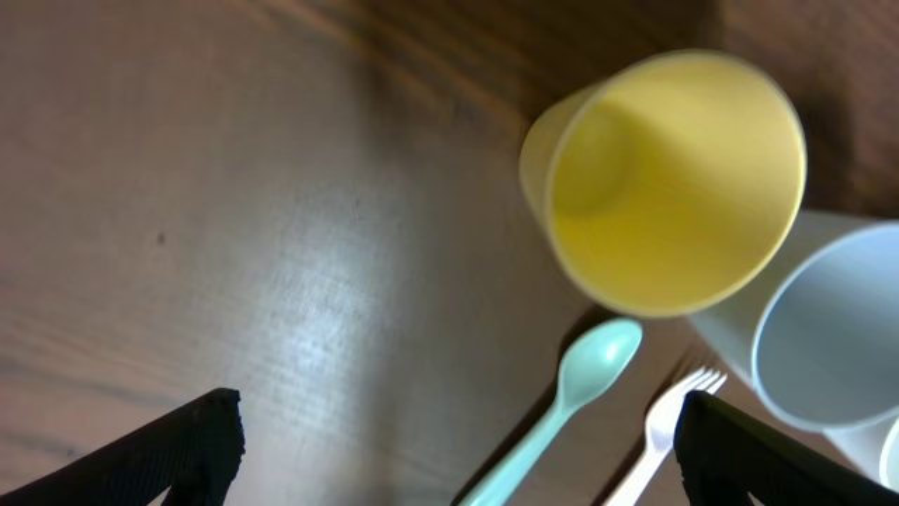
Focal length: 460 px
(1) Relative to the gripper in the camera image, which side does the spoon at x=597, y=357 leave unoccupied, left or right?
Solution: Left
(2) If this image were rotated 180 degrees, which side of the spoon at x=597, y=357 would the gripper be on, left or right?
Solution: Right
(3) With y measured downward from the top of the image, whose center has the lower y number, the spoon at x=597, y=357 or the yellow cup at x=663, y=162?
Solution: The yellow cup
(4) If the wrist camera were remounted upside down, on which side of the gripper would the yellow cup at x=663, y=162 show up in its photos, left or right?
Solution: Left
